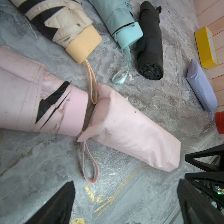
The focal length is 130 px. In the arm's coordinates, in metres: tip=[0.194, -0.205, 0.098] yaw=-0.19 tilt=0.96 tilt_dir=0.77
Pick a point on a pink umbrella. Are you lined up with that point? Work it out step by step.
Pink umbrella: pixel (14, 91)
Spot straight below the gripper: (84, 172)
Gap right in the image: about -0.077 m
Gap up in the image: about 0.067 m
Image right, in the arm's axes = (cos(yaw), sin(yaw)) = (cos(-0.19), sin(-0.19)) = (0.982, -0.189)
Image up, in the arm's axes = (-sin(yaw), cos(yaw)) = (0.189, 0.982)
Move = gap right * image right + gap up * image up = -0.077 * (0.982, -0.189) + 0.067 * (0.189, 0.982) = (-0.063, 0.080) m
Target = tip + move = (0.194, -0.205) + (-0.063, 0.080) = (0.131, -0.125) m
Distance to move = sqrt((-0.063)^2 + 0.080^2) = 0.102 m
Lined up (within 0.02 m)? 0.102 >= 0.02, so no
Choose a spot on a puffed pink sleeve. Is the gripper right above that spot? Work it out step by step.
Puffed pink sleeve: pixel (134, 136)
Spot straight below the gripper: (84, 172)
Gap right in the image: about 0.049 m
Gap up in the image: about 0.042 m
Image right, in the arm's axes = (cos(yaw), sin(yaw)) = (cos(-0.19), sin(-0.19)) = (0.982, -0.189)
Image up, in the arm's axes = (-sin(yaw), cos(yaw)) = (0.189, 0.982)
Move = gap right * image right + gap up * image up = 0.049 * (0.982, -0.189) + 0.042 * (0.189, 0.982) = (0.056, 0.032) m
Target = tip + move = (0.194, -0.205) + (0.056, 0.032) = (0.250, -0.173) m
Distance to move = sqrt(0.056^2 + 0.032^2) = 0.064 m
Lined up (within 0.02 m)? 0.064 >= 0.02, so no
